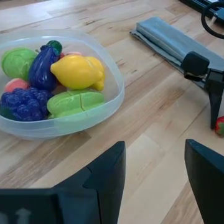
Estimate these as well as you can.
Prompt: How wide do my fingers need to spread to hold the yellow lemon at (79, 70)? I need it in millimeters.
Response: The yellow lemon at (79, 70): about 47 mm.

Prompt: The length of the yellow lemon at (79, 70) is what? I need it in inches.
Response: Around 2.9 in, longest side.

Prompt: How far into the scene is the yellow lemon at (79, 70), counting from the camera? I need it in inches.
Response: Looks like 9.8 in.

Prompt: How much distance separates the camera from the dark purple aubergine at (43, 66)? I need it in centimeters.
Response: Looks like 24.7 cm.

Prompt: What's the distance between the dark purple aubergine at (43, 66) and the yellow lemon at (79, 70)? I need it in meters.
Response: I'd say 0.045 m.

